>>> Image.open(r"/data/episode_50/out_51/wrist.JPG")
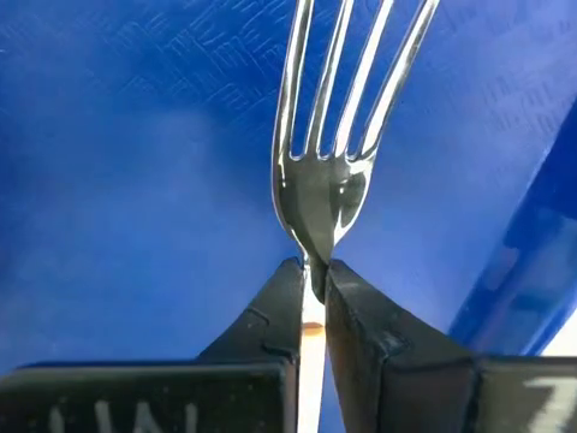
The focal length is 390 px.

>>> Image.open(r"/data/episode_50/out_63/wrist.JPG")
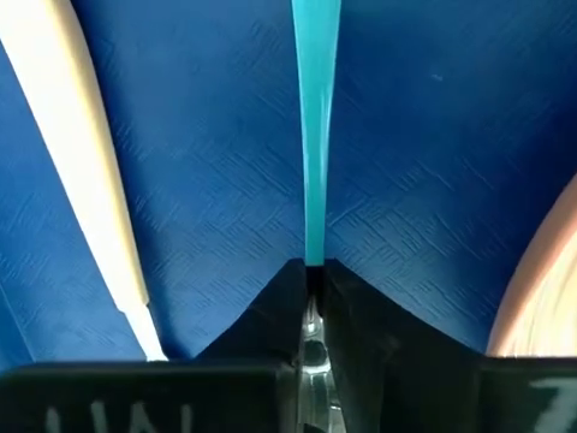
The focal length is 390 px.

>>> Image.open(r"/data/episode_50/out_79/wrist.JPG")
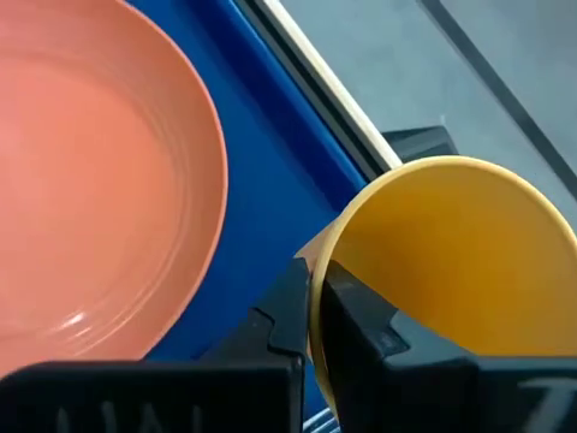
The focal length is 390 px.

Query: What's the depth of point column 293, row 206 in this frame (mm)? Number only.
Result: 287
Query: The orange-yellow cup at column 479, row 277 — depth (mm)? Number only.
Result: 136
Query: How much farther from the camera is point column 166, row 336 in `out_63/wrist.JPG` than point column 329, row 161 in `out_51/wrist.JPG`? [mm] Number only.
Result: 48
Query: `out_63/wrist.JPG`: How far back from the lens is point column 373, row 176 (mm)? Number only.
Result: 112
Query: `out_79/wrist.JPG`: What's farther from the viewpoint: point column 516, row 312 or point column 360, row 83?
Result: point column 360, row 83
